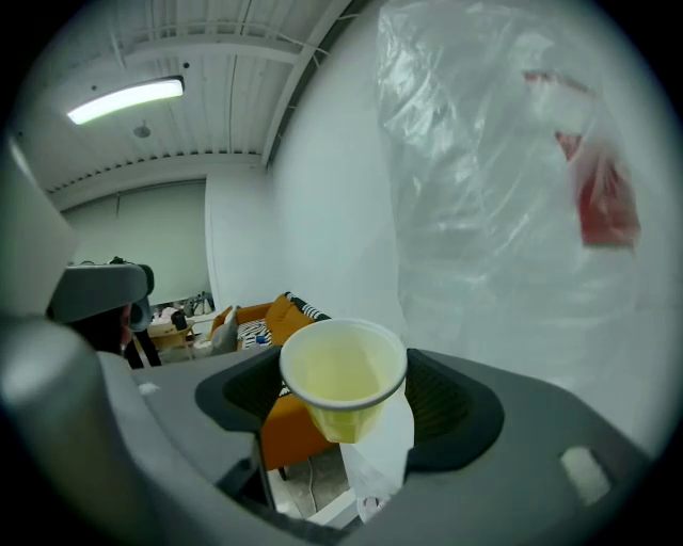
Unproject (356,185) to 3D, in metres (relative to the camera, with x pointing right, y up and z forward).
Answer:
(0.057, 0.371, 0.663)

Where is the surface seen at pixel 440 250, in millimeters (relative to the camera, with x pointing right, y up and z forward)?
(265, 53, 406)

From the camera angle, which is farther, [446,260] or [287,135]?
[287,135]

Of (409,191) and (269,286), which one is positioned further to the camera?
(269,286)

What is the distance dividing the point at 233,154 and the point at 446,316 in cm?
318.3

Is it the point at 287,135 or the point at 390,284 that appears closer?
the point at 390,284

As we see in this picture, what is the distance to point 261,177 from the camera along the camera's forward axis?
87.51 inches

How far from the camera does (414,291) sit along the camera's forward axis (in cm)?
49.4

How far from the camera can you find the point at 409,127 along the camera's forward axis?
1.293ft

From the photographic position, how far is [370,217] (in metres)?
0.623

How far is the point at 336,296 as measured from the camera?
0.930 metres

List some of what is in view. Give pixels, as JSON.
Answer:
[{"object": "cup", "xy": [342, 379]}, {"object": "person", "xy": [101, 304]}]

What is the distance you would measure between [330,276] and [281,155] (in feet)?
5.738

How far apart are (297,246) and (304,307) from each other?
1.764 feet

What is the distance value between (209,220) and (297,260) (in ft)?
5.491

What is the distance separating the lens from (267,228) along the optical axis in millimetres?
2278

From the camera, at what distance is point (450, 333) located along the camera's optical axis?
1.300ft

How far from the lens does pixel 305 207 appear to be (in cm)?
116.4
